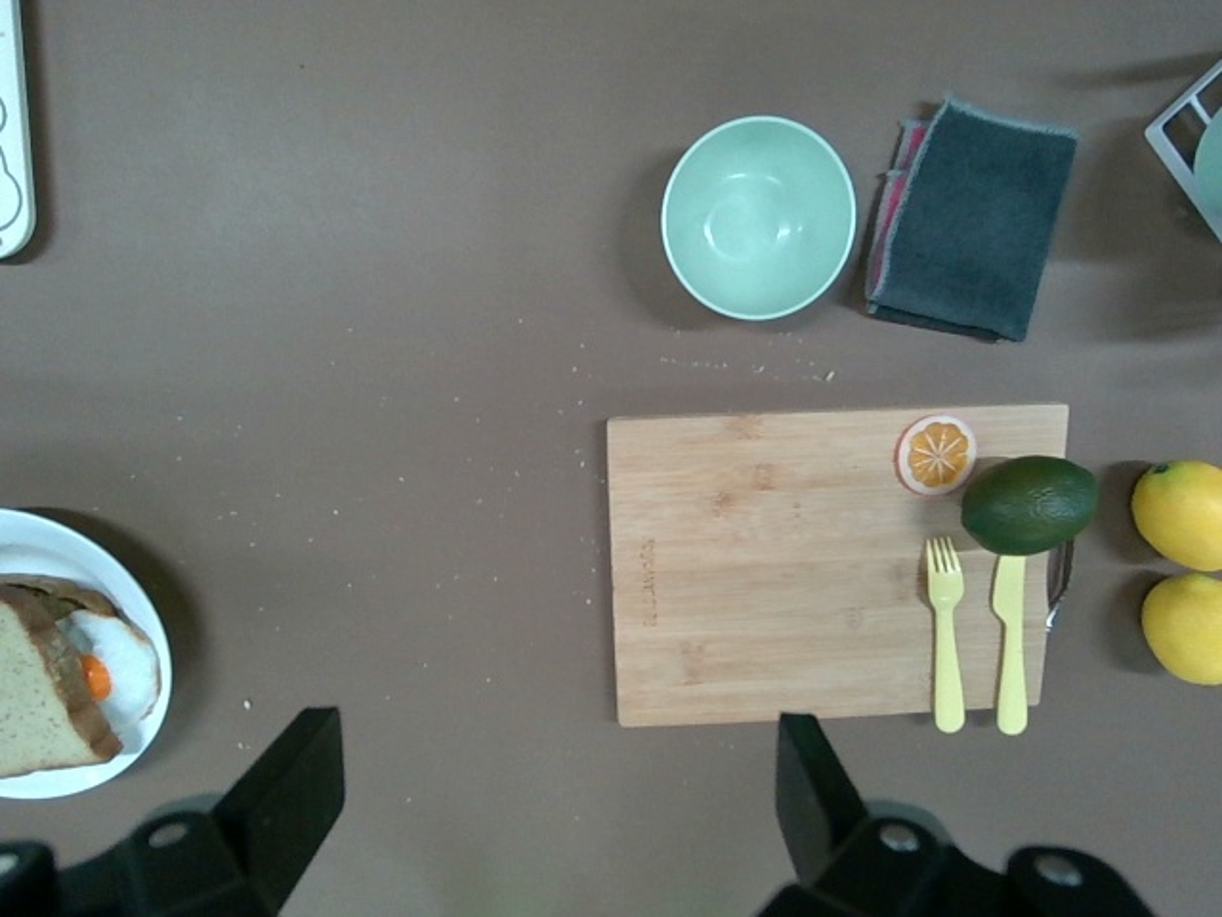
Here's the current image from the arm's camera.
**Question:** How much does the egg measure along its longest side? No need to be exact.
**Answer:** 0.08 metres

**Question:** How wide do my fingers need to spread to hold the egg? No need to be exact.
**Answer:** 0.05 metres

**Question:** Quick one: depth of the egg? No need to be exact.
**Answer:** 0.52 metres

